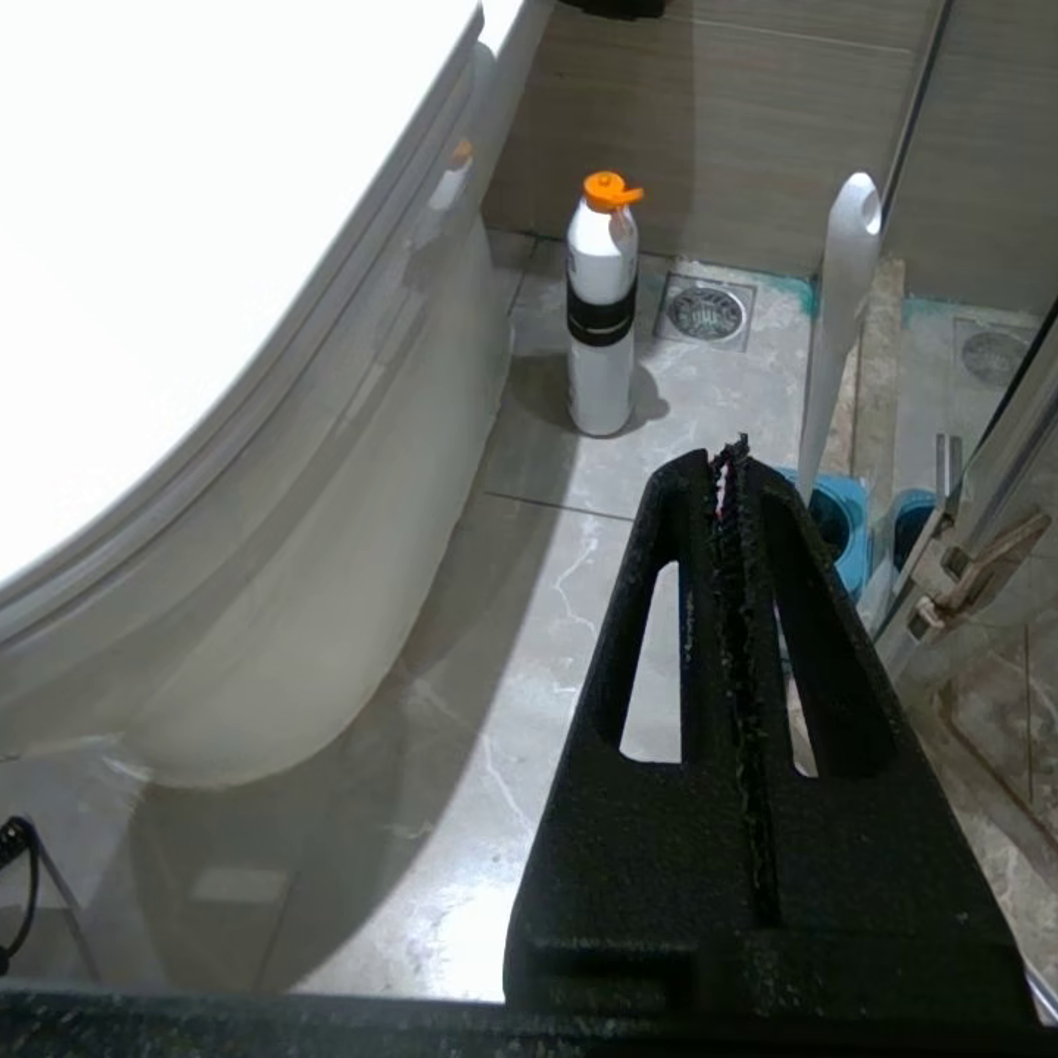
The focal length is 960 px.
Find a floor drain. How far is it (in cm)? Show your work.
Pixel: (707, 313)
Edge pixels: (668, 304), (742, 322)
Size in pixels = sqrt((742 - 668)^2 + (322 - 304)^2) = 76 px
True size: about 8.1 cm
Depth = focal length * true size / size in pixels = 960 * 8.1 / 76 = 102.3 cm
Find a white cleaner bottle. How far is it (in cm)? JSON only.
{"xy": [601, 232], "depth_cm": 73.2}
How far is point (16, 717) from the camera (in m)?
0.405
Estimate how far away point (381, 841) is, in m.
0.691
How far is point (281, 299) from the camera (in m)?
0.402
